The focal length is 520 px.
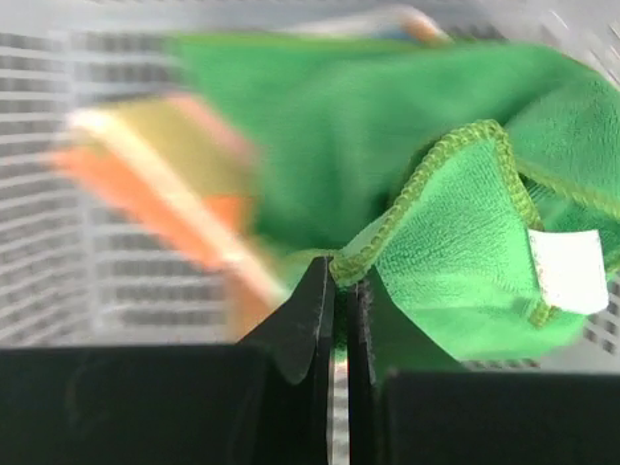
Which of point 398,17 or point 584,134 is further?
point 398,17

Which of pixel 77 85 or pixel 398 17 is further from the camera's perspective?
pixel 77 85

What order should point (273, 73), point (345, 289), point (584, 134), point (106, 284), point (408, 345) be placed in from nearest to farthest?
point (408, 345), point (345, 289), point (584, 134), point (273, 73), point (106, 284)

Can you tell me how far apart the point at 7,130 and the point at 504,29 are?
25.6 centimetres

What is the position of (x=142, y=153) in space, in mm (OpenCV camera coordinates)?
(-86, -42, 275)

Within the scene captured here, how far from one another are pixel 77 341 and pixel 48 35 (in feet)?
0.537

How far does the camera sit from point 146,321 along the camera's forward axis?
330mm

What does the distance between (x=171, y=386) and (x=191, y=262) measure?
0.957 feet

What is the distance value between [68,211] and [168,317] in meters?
0.087

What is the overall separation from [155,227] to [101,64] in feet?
0.314

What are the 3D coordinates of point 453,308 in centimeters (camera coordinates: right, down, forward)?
(4.7, 2.5, 16.9)

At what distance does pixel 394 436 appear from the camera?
3.2cm

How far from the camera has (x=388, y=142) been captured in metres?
0.217

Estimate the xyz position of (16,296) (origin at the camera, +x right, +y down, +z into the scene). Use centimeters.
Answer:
(-14.1, 3.0, 26.2)

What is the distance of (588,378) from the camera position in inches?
1.28

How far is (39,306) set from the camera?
0.276 m

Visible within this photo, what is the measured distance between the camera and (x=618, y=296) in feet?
0.829

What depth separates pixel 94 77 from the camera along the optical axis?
290 mm

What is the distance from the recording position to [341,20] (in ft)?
0.897

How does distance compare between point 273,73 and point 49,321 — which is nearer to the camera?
point 273,73

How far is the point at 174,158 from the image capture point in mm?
274

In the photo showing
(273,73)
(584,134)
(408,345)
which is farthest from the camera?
(273,73)

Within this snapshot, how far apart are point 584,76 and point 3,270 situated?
274 millimetres
